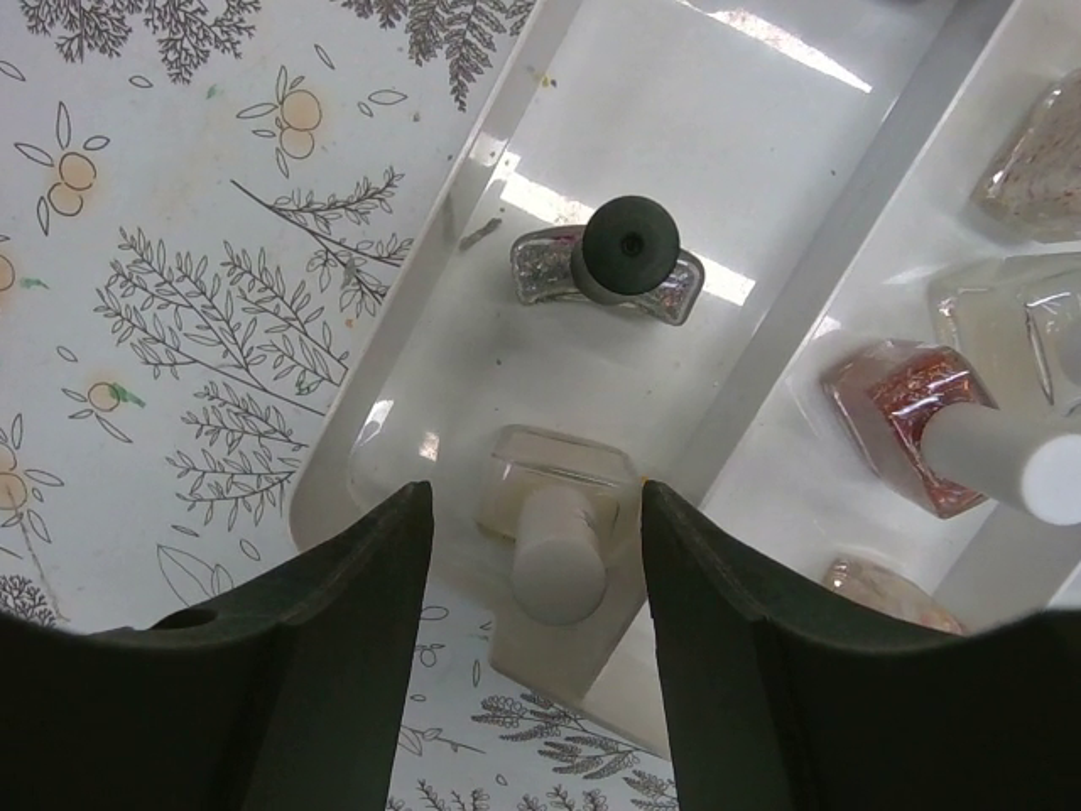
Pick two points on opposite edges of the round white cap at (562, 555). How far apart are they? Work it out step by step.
Actual size ~ 1.4 cm
Edges: (516, 555), (598, 555)
Apparent size = 598 - 516 = 82 px
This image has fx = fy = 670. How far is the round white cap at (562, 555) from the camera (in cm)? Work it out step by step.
Distance = focal length * actual size / apparent size = 670 * 1.4 / 82 = 11.4 cm
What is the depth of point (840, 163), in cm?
16.0
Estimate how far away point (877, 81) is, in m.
0.156
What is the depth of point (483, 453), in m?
0.176
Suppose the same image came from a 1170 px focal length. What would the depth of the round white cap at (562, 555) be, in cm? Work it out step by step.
Distance = focal length * actual size / apparent size = 1170 * 1.4 / 82 = 20.0 cm
